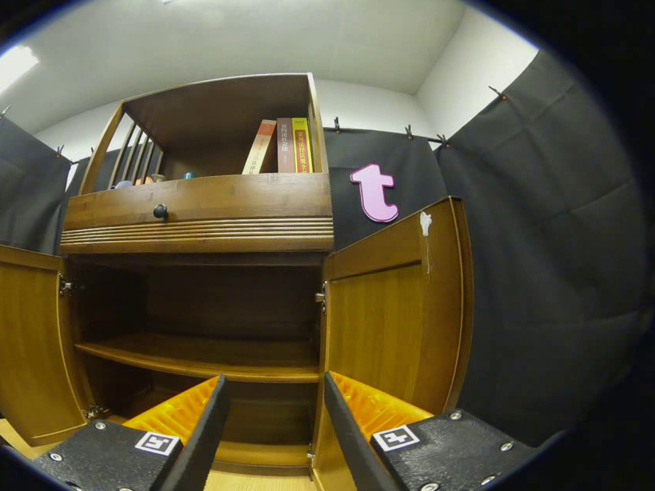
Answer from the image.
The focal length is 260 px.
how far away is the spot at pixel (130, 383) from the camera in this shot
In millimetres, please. 494
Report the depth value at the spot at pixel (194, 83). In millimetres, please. 512
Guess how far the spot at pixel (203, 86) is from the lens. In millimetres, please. 522
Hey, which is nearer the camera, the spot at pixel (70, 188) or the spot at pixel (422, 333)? spot at pixel (422, 333)
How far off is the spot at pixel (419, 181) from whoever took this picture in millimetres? 1091
